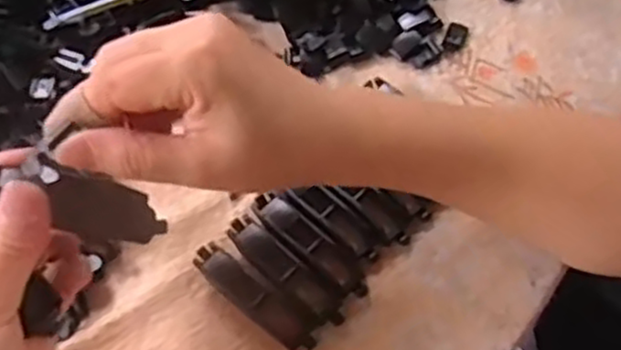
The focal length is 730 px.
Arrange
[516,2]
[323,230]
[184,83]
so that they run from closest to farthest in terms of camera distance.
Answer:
[184,83]
[323,230]
[516,2]

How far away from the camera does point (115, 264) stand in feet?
1.328

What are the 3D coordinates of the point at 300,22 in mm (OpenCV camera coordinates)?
(-5, -93, 450)

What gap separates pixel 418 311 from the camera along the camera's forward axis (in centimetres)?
37.4

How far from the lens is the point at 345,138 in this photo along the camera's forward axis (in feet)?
1.007

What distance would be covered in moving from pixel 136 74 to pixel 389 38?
0.194 m

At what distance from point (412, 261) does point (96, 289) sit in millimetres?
167

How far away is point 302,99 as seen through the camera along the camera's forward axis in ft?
0.999

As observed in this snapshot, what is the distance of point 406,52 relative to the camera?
0.435 m

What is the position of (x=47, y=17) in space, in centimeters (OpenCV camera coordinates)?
(-15.1, -9.1, 44.8)

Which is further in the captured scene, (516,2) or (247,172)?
(516,2)

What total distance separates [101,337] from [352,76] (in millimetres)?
199

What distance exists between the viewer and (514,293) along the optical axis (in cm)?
37.0

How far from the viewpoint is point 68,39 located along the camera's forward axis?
447mm

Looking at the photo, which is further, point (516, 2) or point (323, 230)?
point (516, 2)

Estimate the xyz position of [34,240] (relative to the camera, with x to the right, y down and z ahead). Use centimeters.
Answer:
(-10.7, 2.6, 30.3)

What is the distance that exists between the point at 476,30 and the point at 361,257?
0.533 ft

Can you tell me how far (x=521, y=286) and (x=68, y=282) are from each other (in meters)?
0.219

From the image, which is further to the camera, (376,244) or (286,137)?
(376,244)

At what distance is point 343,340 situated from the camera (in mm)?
372

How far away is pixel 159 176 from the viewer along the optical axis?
11.73 inches

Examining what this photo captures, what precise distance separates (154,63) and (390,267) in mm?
167

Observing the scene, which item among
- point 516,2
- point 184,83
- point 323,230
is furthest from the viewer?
point 516,2
